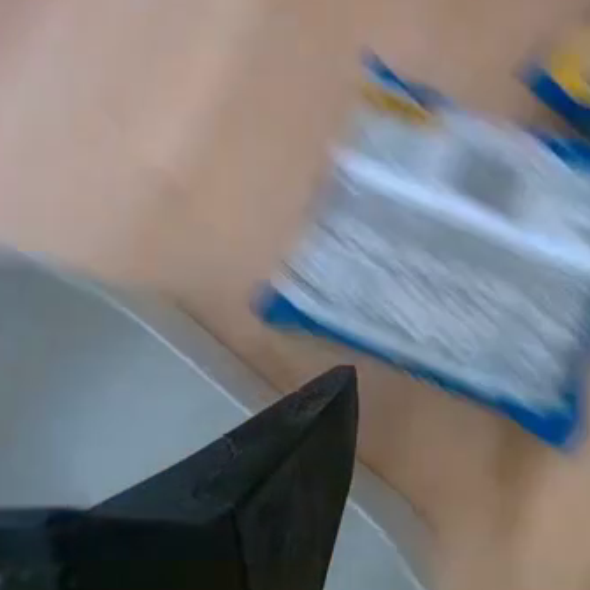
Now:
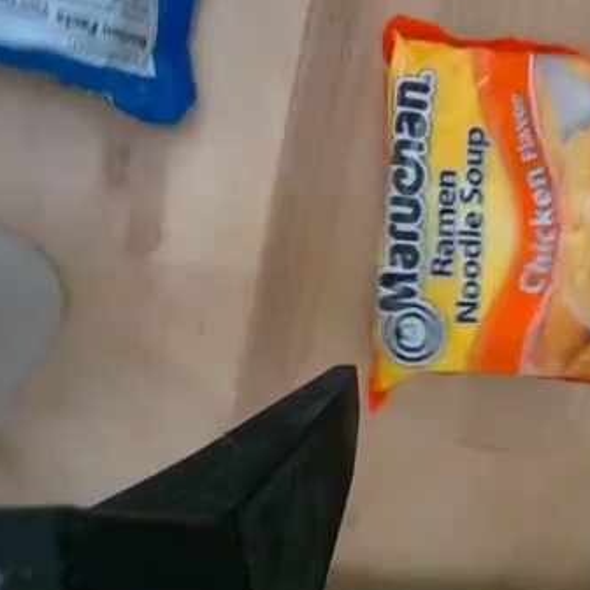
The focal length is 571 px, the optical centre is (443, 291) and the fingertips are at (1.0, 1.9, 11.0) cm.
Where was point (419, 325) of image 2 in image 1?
out of view
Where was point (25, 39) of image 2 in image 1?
[477, 378]
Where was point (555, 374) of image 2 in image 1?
out of view
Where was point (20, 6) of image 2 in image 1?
[475, 358]
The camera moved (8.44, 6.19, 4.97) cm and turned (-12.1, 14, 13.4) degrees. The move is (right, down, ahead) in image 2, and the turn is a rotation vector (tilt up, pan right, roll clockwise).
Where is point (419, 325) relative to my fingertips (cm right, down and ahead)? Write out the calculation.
In image 1: out of view, so can't triangulate
Depth by eye ≈ 19.7 cm
Right of the camera = (x - centre x) * depth / focal length = (419 - 443) * 19.7 / 571 = -0.8 cm
Down from the camera = (y - centre y) * depth / focal length = (325 - 291) * 19.7 / 571 = 1.2 cm
Offset = (right, down, depth) - fingertips = (-0.8, 1.2, 19.7) - (1.0, 1.9, 11.0) = (-1.8, -0.7, 8.7) cm
Between the fingers? no
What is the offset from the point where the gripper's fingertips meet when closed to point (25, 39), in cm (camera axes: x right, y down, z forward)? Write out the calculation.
In image 1: (477, 378)
Lens distortion: small
With the camera's turn undone = (477, 378) rotated by (12.1, -14, -13.4) degrees = (343, 264)
Disparity in x = 343 - 25 = 318 px
Pixels from centre = 343 - 443 = -100 px
Depth = (focal length * move right - pixels from centre * move ahead) / disparity = (571 * 8.44 - (-100) * 4.97) / 318 = (4819.24 - (-497)) / 318 = 5316.24 / 318 = 16.7 cm
Right of the camera ≈ -12.4 cm
Down from the camera ≈ -7.5 cm
Offset = (right, down, depth) - fingertips = (-12.4, -7.5, 16.7) - (1.0, 1.9, 11.0) = (-13.4, -9.4, 5.7) cm
Between the fingers? no
